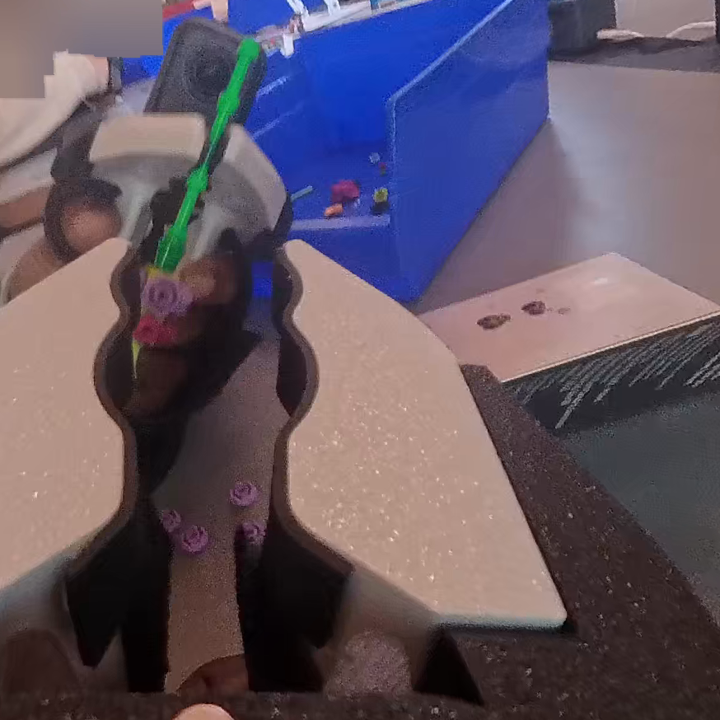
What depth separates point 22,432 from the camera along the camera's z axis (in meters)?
0.077

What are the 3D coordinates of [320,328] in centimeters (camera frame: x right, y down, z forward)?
(-0.7, -0.5, 10.3)

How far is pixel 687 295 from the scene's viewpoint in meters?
0.292

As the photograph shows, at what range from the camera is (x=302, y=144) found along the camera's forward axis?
56.6 cm

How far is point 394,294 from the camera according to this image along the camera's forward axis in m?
0.336

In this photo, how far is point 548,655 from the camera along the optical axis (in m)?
0.069

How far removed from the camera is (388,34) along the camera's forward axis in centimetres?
52.6

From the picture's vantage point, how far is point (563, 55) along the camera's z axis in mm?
649

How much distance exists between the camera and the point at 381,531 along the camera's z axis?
0.076 meters

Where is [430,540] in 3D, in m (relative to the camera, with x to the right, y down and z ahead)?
(0.006, 0.019, 0.076)

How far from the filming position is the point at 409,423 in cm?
9.0

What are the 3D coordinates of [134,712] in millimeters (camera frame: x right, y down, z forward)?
(-18, 28, 53)
